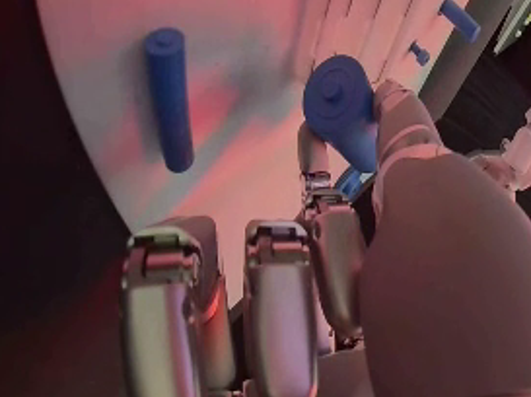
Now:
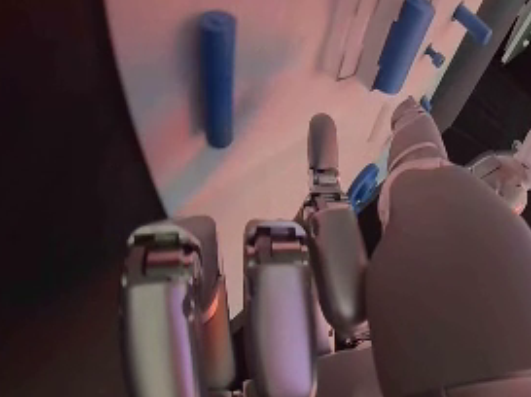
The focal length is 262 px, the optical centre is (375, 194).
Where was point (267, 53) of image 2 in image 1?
[227, 65]
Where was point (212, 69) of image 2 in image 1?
[161, 93]
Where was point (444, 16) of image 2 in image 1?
[429, 11]
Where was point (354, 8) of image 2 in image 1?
[324, 10]
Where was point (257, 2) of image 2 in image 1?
[211, 12]
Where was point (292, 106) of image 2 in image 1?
[261, 115]
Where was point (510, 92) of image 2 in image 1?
[501, 83]
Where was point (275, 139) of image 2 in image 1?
[244, 150]
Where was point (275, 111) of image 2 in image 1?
[242, 123]
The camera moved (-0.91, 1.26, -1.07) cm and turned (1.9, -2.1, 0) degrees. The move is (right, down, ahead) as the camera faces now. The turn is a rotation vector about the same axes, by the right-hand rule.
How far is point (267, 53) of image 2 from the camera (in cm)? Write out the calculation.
In image 1: (227, 65)
Lens distortion: too large to triangulate
Estimated depth ≈ 11.6 cm
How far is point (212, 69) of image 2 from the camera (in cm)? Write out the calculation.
In image 1: (161, 93)
Lens distortion: too large to triangulate
Estimated depth ≈ 8.3 cm
